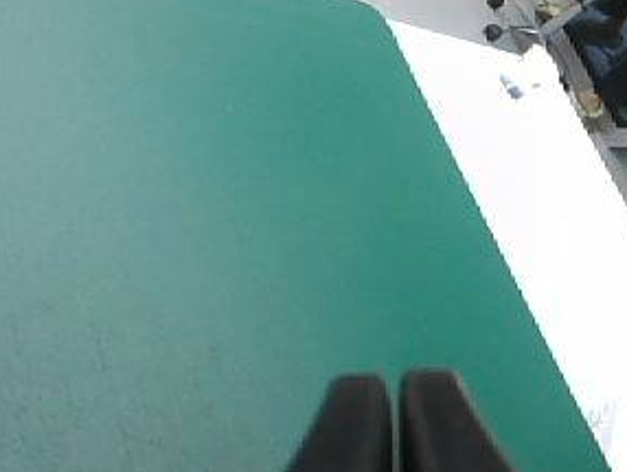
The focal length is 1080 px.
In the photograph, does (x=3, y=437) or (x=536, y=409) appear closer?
(x=3, y=437)

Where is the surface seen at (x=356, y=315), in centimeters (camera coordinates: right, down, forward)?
(2.9, 5.3, 73.8)

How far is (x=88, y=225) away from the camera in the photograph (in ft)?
1.930

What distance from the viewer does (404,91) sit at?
983 millimetres

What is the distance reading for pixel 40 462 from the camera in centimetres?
49.3

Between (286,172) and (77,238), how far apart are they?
0.217 metres

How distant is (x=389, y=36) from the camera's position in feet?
3.327

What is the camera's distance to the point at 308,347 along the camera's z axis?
2.231ft

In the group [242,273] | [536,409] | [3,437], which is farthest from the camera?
[536,409]

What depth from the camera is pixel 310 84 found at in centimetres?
85.3

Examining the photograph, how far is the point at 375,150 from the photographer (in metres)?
0.880

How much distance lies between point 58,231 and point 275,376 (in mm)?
156

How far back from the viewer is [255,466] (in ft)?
1.945

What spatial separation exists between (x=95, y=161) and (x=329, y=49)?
1.128 ft

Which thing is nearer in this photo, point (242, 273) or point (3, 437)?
point (3, 437)

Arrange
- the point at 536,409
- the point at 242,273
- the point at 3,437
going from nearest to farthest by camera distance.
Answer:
the point at 3,437
the point at 242,273
the point at 536,409

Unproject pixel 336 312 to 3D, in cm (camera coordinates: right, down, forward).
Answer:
(1.5, 5.1, 72.2)

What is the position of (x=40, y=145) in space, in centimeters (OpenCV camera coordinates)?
(-14.5, -4.9, 59.0)

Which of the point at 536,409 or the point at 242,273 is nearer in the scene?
the point at 242,273

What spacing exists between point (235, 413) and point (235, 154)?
195 mm

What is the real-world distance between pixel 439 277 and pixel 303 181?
0.154 metres

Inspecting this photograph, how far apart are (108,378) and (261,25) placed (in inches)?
14.99

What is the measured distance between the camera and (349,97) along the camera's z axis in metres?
0.893
